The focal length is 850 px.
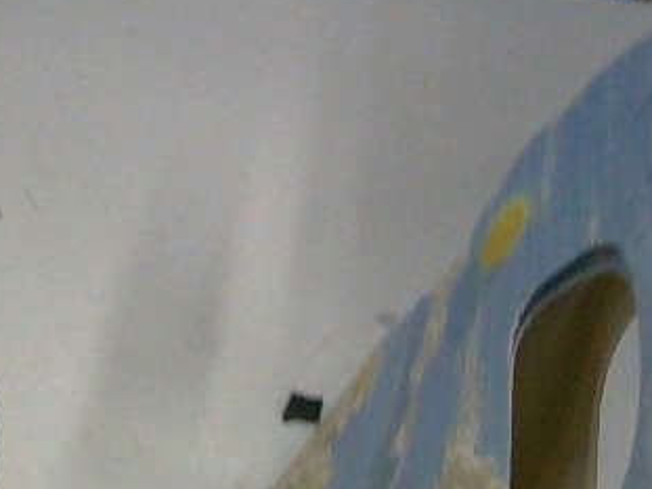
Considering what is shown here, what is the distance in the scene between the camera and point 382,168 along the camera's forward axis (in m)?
0.30

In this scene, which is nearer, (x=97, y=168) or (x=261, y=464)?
(x=261, y=464)

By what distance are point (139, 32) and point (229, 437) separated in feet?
0.57

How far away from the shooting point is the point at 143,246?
26.6cm

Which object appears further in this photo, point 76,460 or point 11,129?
point 11,129

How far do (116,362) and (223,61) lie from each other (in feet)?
0.44

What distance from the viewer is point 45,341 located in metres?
0.24

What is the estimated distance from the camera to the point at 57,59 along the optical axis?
311 mm

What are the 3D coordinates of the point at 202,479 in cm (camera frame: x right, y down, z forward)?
(-3.3, 6.2, 22.5)

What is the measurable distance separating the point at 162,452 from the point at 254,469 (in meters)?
0.03

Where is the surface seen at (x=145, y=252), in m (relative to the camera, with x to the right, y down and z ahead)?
(-0.057, 0.002, 0.264)

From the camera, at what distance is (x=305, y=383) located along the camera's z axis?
24.6 cm

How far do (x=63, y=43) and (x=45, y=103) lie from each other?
0.03m

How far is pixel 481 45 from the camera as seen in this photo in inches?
13.83

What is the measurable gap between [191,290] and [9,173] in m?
0.08

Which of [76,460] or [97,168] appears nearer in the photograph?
[76,460]

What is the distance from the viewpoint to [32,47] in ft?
1.03

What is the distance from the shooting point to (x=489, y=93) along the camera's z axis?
1.098 feet

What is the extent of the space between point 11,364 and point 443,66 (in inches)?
7.94

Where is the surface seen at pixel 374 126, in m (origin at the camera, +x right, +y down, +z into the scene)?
(0.018, -0.044, 0.314)

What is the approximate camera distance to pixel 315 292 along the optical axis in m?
0.27
